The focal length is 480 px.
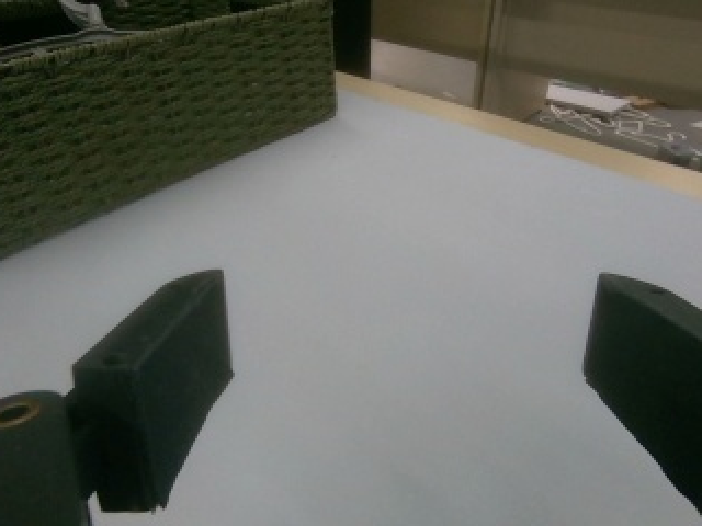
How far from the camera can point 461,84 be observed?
2.17 m

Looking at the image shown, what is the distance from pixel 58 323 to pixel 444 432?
0.23 m

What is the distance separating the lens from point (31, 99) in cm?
31.5

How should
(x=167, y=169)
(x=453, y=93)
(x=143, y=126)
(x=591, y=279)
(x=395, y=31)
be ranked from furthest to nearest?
(x=453, y=93)
(x=395, y=31)
(x=167, y=169)
(x=143, y=126)
(x=591, y=279)

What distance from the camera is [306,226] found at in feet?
1.18

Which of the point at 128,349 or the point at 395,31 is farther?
the point at 395,31

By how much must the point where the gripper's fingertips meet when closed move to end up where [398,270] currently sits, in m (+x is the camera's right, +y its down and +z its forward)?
(0.019, -0.002, 0.202)

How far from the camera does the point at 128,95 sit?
35.8 centimetres

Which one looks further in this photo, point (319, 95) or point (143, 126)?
point (319, 95)

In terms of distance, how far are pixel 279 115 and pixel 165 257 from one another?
20.2 centimetres

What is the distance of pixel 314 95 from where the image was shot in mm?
490

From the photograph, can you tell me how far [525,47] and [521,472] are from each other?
171.0cm

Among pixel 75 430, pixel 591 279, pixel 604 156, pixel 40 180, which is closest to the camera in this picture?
pixel 75 430

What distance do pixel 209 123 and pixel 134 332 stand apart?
0.38m

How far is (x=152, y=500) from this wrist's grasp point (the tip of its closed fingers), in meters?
0.07

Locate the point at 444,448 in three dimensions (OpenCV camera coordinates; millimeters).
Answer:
(42, 84, 215)

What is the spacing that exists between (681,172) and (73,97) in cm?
51.6

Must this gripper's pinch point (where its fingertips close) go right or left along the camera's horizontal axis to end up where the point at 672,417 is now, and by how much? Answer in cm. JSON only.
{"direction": "right", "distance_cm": 4.2}

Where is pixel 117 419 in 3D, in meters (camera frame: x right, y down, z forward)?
(-0.032, 0.022, 0.066)

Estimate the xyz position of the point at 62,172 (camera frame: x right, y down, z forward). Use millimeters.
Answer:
(-207, -65, 346)

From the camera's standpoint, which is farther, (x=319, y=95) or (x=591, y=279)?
(x=319, y=95)

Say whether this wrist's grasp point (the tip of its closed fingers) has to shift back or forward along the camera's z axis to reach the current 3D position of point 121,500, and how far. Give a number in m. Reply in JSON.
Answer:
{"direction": "back", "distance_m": 0.042}

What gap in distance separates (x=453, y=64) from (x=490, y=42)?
499mm

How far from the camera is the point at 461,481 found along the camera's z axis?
0.20 meters

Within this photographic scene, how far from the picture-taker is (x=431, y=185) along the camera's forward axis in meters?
0.40

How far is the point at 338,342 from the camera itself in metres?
0.27

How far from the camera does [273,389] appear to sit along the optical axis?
24.5 cm
